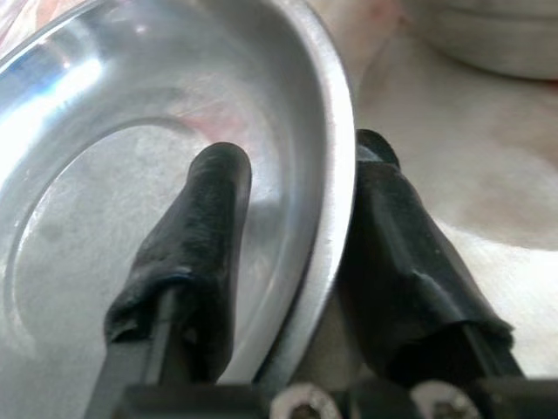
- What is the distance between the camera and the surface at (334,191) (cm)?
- 6.5 cm.
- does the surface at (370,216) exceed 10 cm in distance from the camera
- No.
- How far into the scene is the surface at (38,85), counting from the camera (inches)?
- 6.2 in.
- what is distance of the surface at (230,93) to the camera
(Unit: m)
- 0.127 m.
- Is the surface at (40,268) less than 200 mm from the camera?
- Yes.
